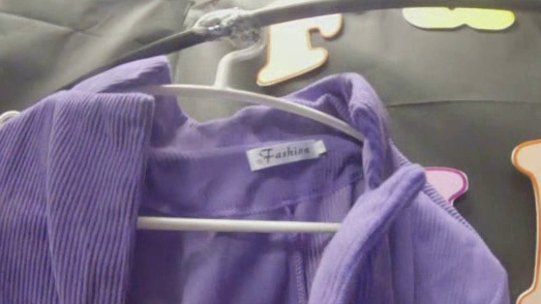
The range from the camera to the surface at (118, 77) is 18 centimetres.
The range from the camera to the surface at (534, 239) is 34 centimetres.
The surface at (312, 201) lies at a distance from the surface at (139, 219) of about 11 centimetres.
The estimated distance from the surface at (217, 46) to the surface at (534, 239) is 83 centimetres.
